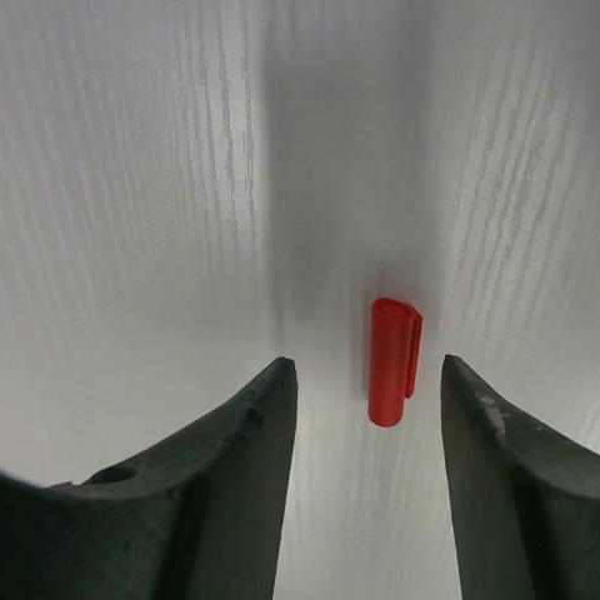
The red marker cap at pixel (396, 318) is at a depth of 5.9 inches.
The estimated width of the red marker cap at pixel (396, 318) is 0.6 inches.
